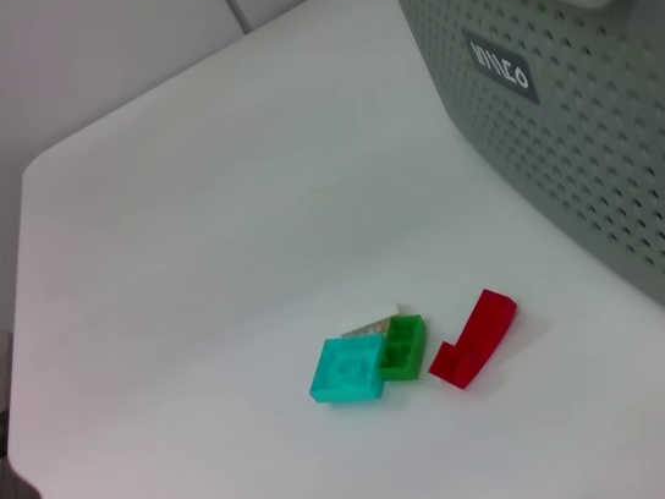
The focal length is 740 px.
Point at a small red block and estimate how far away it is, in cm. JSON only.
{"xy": [457, 363], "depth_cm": 32.7}
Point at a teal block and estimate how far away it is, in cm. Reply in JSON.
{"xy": [349, 366], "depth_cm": 34.8}
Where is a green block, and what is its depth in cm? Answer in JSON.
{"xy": [406, 338], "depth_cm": 35.1}
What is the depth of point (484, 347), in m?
0.329
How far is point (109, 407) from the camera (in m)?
0.415
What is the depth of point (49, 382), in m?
0.452
